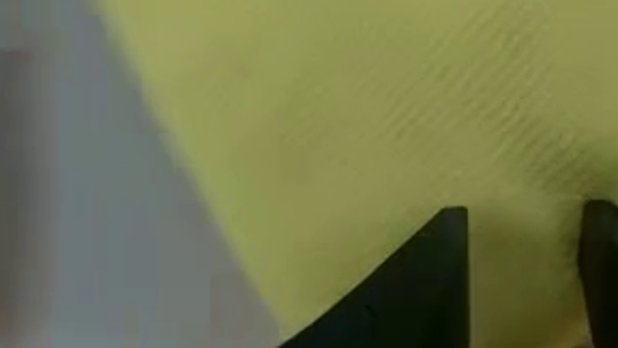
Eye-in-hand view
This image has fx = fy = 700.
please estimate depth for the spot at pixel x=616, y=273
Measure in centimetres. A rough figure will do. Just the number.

8

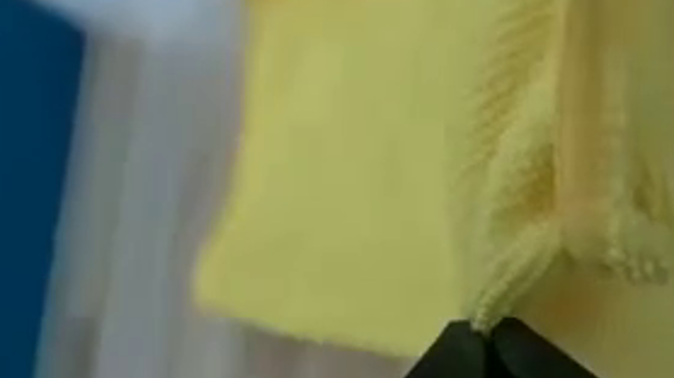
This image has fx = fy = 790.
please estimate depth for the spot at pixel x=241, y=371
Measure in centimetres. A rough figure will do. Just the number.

30

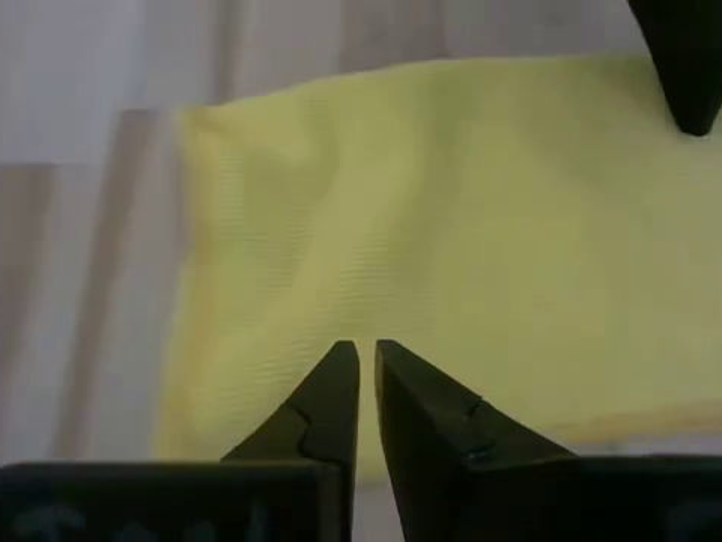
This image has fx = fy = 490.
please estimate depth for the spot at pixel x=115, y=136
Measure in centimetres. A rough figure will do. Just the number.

18

